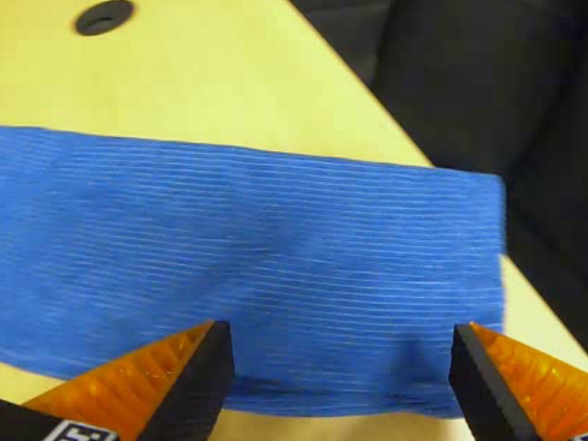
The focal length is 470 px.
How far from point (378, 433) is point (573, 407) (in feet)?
0.310

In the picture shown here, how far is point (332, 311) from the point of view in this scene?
0.183 m

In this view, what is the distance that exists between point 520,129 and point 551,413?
0.643 meters

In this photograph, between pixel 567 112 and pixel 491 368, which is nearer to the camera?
pixel 491 368

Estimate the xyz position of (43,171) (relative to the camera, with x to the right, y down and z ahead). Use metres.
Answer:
(-0.142, -0.025, 0.224)

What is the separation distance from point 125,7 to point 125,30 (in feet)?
0.129

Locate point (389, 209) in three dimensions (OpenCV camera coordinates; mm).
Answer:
(44, -5, 207)

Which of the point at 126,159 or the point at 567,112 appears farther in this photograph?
the point at 567,112

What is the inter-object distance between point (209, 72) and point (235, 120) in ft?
0.170

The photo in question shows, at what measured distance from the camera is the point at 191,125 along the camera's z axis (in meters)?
0.249

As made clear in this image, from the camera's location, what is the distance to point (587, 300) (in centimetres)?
66.3

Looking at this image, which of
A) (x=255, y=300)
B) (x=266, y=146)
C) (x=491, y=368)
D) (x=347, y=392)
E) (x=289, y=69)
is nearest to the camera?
(x=491, y=368)

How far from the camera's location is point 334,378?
169 mm

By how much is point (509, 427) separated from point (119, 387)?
9.3 cm

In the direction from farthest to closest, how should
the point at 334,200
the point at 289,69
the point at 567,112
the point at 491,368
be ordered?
the point at 567,112 → the point at 289,69 → the point at 334,200 → the point at 491,368

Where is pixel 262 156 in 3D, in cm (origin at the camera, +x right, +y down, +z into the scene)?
(-1.6, -3.6, 22.5)

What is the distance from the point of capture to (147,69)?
274mm

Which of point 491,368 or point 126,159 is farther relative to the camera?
point 126,159

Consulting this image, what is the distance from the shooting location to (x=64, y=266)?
0.195 meters

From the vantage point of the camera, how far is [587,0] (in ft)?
1.268

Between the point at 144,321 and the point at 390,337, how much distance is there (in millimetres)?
102

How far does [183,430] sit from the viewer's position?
3.89 inches

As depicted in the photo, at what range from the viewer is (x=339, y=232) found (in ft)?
0.665
